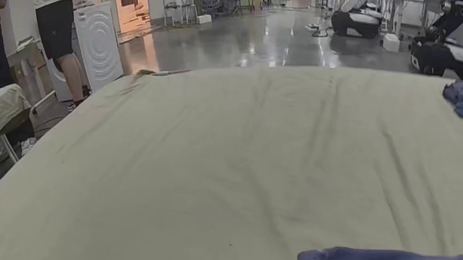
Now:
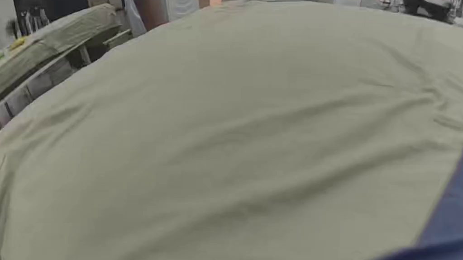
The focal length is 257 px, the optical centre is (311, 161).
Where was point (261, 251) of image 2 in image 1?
out of view
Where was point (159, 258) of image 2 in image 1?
out of view
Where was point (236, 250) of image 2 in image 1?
out of view
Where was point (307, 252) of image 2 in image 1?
out of view
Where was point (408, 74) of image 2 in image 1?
out of view
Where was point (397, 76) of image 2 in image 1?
out of view
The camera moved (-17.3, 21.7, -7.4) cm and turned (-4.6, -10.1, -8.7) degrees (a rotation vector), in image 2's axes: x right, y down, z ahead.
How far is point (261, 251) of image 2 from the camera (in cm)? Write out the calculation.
In image 1: out of view, so can't triangulate
Estimated depth ≈ 14.9 cm
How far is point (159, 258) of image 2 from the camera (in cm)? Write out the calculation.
In image 1: out of view, so can't triangulate
Estimated depth ≈ 13.9 cm
